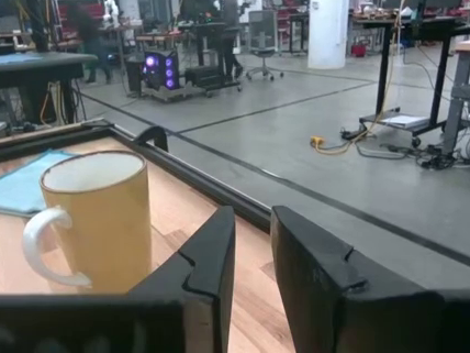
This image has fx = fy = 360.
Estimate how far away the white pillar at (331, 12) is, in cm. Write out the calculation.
True size ≈ 51.9 cm
Opposite edges: (309, 12), (347, 13)
Size in pixels = √((347 − 309)² + (13 − 12)²) = 38 px
Depth = focal length × true size / size in pixels = 360 × 51.9 / 38 = 491.7 cm
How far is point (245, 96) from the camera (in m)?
4.71
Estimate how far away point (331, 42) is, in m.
5.18
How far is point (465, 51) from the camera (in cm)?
239.8
